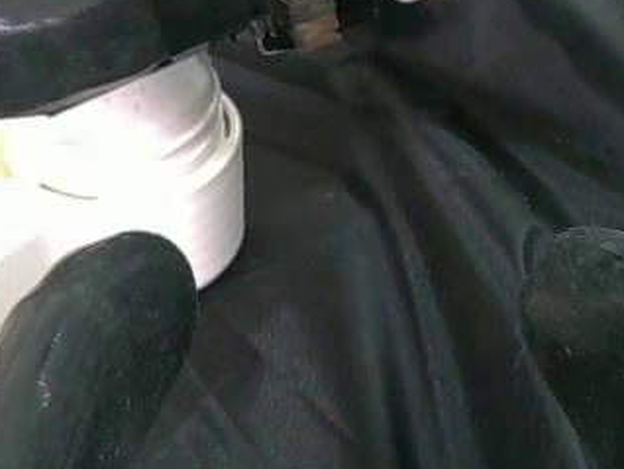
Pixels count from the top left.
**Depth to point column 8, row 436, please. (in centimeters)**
I'd say 6.1 cm.

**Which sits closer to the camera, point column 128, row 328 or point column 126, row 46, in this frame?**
Point column 128, row 328, by the look of it.

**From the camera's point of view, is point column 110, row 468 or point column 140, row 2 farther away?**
Point column 140, row 2 is further.

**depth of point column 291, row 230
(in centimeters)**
Depth: 22.4 cm.

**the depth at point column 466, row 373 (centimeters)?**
19.3 cm from the camera.

